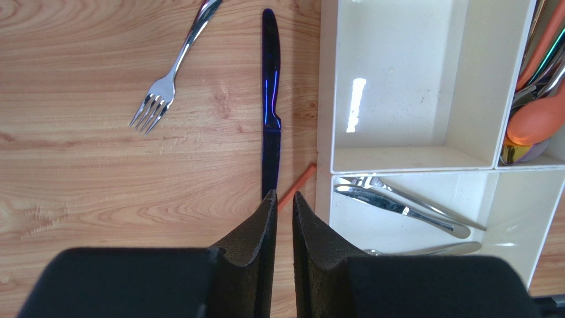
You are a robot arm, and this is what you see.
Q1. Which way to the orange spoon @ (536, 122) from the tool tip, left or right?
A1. Right.

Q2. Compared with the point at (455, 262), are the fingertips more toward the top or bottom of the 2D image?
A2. Top.

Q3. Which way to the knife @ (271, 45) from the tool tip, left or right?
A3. Left.

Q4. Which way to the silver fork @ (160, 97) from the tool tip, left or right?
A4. Left.

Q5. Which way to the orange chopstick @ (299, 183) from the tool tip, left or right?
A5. Right.

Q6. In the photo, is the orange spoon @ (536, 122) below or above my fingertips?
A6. Above.

